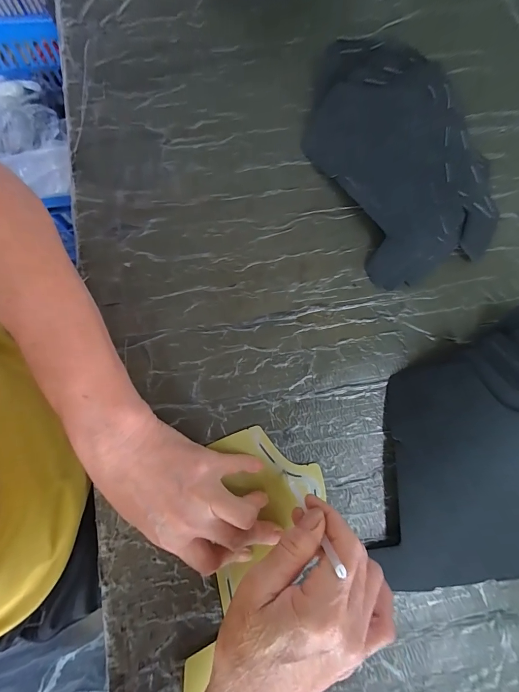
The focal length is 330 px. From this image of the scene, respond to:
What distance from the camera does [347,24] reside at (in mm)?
371

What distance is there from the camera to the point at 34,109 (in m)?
0.629

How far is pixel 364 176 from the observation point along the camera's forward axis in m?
0.319

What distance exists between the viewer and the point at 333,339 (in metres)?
0.313

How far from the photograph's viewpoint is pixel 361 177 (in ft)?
1.051

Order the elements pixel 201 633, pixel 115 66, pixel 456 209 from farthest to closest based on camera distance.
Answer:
1. pixel 115 66
2. pixel 456 209
3. pixel 201 633

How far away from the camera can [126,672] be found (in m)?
0.248

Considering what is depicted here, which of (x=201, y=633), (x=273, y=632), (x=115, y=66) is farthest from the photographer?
(x=115, y=66)

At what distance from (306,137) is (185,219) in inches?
6.18

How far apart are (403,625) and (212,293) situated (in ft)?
1.074

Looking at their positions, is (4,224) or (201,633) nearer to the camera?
(4,224)

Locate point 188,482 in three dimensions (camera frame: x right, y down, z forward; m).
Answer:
(-0.048, 0.093, 0.222)

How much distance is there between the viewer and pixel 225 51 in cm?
36.7

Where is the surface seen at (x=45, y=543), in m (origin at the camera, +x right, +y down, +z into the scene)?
(-0.189, 0.175, 0.289)

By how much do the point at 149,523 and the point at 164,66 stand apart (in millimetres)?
444

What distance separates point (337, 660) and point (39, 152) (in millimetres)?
699

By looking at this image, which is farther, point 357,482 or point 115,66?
point 115,66

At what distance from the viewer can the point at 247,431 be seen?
290mm

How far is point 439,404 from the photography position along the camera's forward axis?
279 mm

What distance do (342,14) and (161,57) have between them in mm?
215

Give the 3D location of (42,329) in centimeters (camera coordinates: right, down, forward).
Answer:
(-14.2, -1.0, 21.3)

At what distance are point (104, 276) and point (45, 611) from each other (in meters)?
0.325
